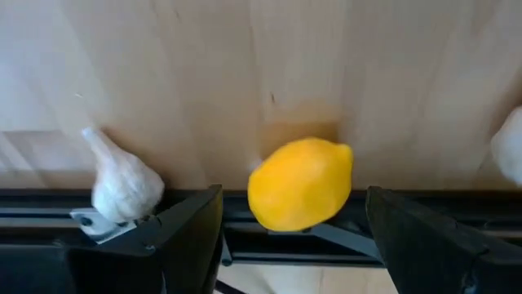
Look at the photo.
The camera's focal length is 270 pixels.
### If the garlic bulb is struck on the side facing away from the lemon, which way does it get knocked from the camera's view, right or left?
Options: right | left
right

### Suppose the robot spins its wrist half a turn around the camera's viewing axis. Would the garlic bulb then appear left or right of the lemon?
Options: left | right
right

